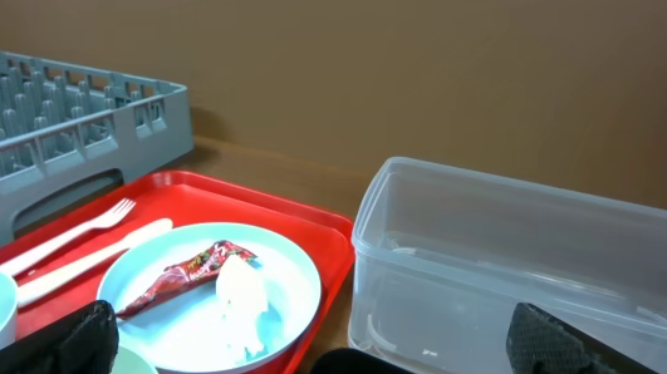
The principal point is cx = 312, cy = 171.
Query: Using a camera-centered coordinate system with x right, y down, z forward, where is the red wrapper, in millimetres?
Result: (-112, 92, 368)
